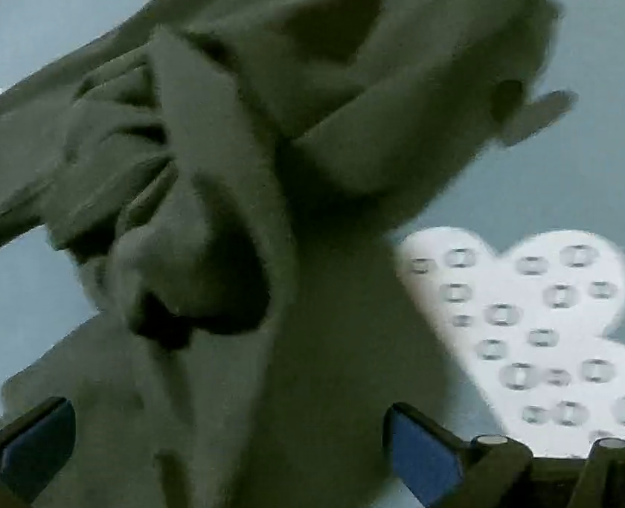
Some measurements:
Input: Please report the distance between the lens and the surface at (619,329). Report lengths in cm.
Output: about 17.8 cm
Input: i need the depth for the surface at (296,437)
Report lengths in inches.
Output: about 7.6 in
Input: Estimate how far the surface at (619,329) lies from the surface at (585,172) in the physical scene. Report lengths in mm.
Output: about 76 mm
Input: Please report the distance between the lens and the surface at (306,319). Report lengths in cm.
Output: about 22.0 cm
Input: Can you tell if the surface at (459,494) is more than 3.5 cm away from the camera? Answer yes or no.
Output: yes
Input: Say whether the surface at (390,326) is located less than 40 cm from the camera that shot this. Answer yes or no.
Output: yes
